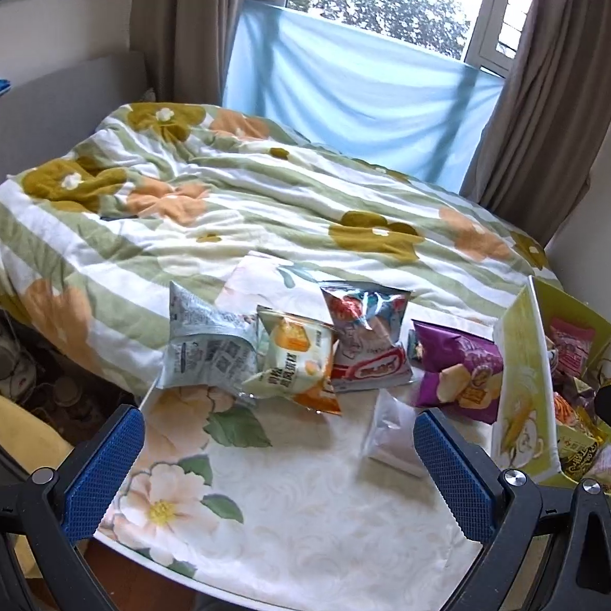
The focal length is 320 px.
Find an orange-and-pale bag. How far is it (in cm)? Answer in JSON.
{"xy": [296, 363], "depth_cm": 31.2}
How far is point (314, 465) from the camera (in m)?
0.305
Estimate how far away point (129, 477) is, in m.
0.265
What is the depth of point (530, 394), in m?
0.281
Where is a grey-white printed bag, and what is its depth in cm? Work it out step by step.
Location: (203, 348)
Edge pixels: (169, 335), (256, 347)
Size in pixels = √((256 − 169)² + (347 − 335)²) = 88 px
True size ≈ 8.8 cm
Distance from the camera = focal length × true size / size in pixels = 320 × 8.8 / 88 = 32.0 cm
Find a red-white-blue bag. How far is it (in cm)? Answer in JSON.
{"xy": [367, 332], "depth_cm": 33.2}
